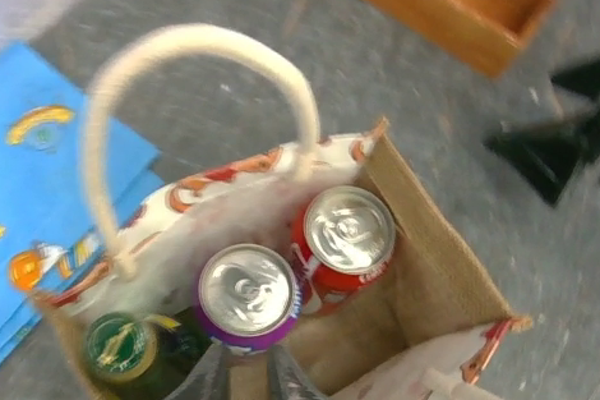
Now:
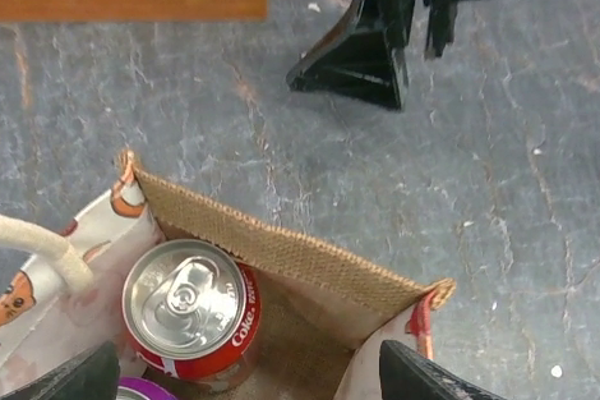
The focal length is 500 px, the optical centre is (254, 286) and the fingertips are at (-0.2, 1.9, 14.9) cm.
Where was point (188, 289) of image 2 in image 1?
[354, 225]
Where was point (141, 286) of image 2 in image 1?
[327, 204]
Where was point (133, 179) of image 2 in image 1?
[377, 136]
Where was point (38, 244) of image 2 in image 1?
[308, 138]
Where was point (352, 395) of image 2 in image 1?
[400, 367]
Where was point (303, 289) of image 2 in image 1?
[425, 273]
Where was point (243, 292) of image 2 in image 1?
[387, 252]
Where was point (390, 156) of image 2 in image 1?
[517, 235]
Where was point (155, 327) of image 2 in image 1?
[319, 234]
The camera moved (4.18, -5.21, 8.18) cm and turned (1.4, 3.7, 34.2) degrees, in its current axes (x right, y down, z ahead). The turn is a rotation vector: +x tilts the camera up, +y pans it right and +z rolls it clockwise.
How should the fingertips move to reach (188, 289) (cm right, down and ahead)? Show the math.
Match in image 1: (354, 225)
Lens distortion: small
With the camera's turn undone = (354, 225) rotated by (-1.4, -3.7, -34.2) degrees = (275, 201)
Disparity in y = 201 - 289 = -88 px
Pixels from centre = 201 - 286 = -85 px
Depth = (focal length * move down - pixels from centre * move ahead) / disparity = (500 * (-5.21) - (-85) * 8.18) / (-88) = (-2605 - (-695.3)) / (-88) = -1909.7 / (-88) = 21.7 cm
Right of the camera = (x - centre x) * depth / focal length = (188 - 254) * 21.7 / 500 = -2.9 cm
Down from the camera = (y - centre y) * depth / focal length = (289 - 286) * 21.7 / 500 = 0.1 cm
Offset = (right, down, depth) - fingertips = (-2.9, 0.1, 21.7) - (-0.2, 1.9, 14.9) = (-2.7, -1.8, 6.8) cm
If I closed now, would that point be between the fingertips? no
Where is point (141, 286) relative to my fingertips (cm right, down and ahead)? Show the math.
Match in image 1: (327, 204)
Lens distortion: small
With the camera's turn undone = (327, 204) rotated by (-1.4, -3.7, -34.2) degrees = (241, 199)
Disparity in x = 241 - 141 = 100 px
Pixels from centre = 241 - 254 = -13 px
Depth = (focal length * move right - pixels from centre * move ahead) / disparity = (500 * 4.18 - (-13) * 8.18) / 100 = (2090 - (-106.34)) / 100 = 2196.34 / 100 = 22.0 cm
Right of the camera = (x - centre x) * depth / focal length = (141 - 254) * 22.0 / 500 = -5.0 cm
Down from the camera = (y - centre y) * depth / focal length = (286 - 286) * 22.0 / 500 = 0.0 cm
Offset = (right, down, depth) - fingertips = (-5.0, 0.0, 22.0) - (-0.2, 1.9, 14.9) = (-4.8, -1.9, 7.1) cm
If I closed now, would that point be between the fingertips? no
